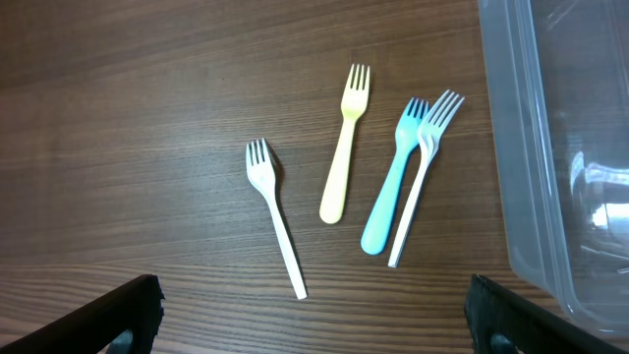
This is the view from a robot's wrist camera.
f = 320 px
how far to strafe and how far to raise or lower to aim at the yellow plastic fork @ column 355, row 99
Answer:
0.041m right / 0.000m up
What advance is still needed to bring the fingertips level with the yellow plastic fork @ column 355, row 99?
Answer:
0.255m
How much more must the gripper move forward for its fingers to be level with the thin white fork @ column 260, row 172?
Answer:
0.221m
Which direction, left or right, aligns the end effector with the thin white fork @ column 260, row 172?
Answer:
left
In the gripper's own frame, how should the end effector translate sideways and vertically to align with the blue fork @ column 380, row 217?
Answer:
0.063m right / 0.096m down
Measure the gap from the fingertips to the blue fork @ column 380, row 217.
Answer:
0.218m
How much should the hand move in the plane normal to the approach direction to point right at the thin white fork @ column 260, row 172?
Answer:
0.054m left / 0.065m down
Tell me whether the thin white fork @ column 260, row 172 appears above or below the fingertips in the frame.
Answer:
above
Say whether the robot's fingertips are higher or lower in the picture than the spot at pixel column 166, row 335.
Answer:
higher
